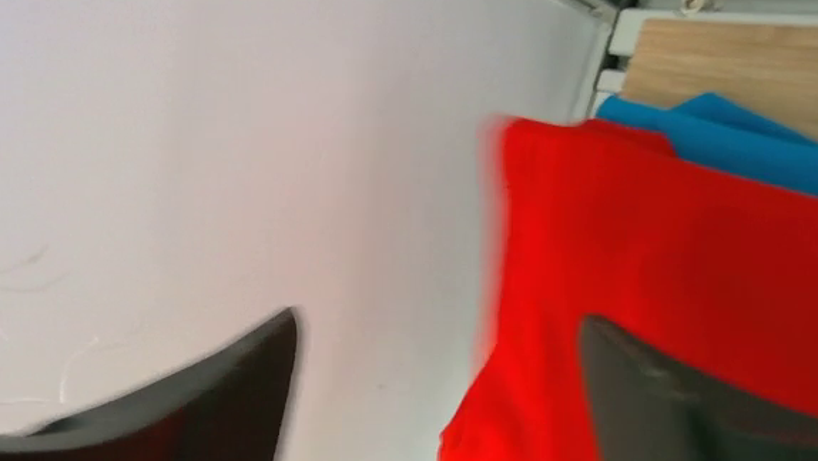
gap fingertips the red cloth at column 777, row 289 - 4.1 inches
